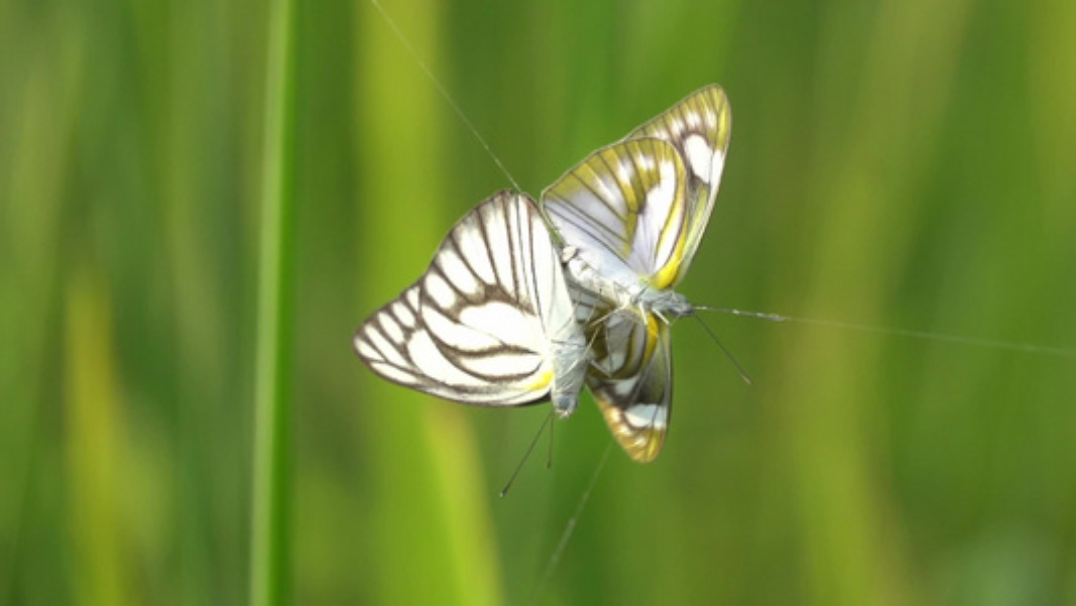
distance from camera to the butterfly at (640, 255) (cm)? 24
